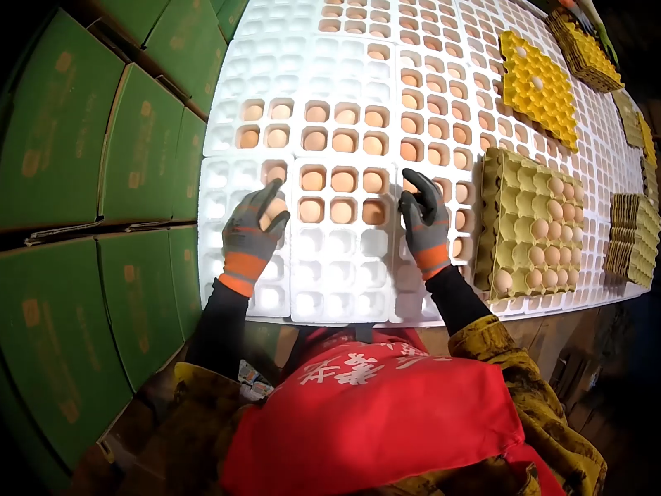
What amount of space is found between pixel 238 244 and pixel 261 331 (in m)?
0.650

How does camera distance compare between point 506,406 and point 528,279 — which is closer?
point 506,406

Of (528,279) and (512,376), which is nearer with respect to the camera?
(512,376)

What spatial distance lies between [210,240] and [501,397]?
51.1 cm

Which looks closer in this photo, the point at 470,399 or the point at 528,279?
the point at 470,399

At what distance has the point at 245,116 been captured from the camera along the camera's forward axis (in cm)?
45.0

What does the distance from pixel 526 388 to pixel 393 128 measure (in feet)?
1.552

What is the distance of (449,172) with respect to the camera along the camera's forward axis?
1.451 ft

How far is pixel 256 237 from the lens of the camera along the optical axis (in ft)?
1.125

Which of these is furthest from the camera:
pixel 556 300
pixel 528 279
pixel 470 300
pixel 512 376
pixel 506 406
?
pixel 556 300

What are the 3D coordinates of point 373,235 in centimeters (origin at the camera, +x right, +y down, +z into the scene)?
(9.0, -2.6, 52.2)

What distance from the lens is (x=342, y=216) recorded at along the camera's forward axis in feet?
1.568

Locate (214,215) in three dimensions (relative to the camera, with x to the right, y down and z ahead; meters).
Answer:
(-0.225, -0.062, 0.453)

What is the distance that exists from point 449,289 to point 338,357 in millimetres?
192

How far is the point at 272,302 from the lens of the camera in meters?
0.508

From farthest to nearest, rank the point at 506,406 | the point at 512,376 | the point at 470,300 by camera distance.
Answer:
the point at 470,300
the point at 512,376
the point at 506,406

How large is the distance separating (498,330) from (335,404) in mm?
251

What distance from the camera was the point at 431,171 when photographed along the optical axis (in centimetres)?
43.8

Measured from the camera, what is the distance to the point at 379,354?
31.6cm

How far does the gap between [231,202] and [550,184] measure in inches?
25.38

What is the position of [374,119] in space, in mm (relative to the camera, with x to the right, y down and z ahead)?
(82, -253, 452)

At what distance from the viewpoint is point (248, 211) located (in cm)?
34.0

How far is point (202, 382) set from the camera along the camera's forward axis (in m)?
0.267
